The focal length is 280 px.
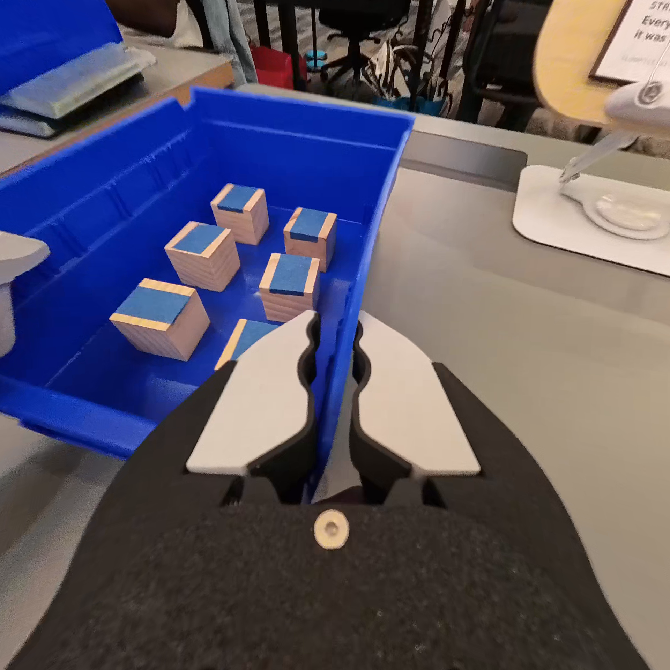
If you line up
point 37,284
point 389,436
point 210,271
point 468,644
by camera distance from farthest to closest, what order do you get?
1. point 210,271
2. point 37,284
3. point 389,436
4. point 468,644

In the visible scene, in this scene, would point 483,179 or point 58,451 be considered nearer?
point 58,451

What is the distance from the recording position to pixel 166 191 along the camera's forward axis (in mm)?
251

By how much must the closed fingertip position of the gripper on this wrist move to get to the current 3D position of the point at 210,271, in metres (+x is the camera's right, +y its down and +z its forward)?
(-0.101, -0.042, 0.085)

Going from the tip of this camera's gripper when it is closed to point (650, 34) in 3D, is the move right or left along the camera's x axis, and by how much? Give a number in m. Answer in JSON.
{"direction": "right", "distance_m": 0.203}

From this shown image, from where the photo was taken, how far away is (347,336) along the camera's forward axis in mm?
113

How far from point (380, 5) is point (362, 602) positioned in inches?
100.78

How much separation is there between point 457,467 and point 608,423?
0.22 m

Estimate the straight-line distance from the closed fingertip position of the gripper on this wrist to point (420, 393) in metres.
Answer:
0.07

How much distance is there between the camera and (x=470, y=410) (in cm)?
7.8

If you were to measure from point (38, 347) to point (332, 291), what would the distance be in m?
0.21

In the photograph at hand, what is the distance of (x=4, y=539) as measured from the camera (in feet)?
0.53

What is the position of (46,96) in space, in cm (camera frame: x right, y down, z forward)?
(-37.2, -30.8, 36.2)

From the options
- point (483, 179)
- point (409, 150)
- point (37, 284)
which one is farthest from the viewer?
point (409, 150)

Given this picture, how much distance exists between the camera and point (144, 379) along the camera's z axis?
0.20 metres

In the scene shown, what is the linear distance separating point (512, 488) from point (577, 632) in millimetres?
23

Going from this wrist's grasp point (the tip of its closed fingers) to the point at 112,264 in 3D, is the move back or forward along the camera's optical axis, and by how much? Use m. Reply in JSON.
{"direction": "forward", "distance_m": 0.074}

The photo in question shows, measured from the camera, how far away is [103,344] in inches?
8.31

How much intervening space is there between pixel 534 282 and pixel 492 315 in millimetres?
66

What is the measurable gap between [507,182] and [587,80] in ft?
0.58

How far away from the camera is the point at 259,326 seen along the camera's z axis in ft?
0.60

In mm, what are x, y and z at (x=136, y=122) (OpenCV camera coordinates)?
(-151, -162, 214)

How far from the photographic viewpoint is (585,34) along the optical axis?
7.55 inches

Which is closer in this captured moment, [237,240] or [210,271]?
[210,271]

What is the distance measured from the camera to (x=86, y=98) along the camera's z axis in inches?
14.83

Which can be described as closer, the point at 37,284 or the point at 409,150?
the point at 37,284

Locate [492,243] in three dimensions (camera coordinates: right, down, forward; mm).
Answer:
(170, -99, 304)
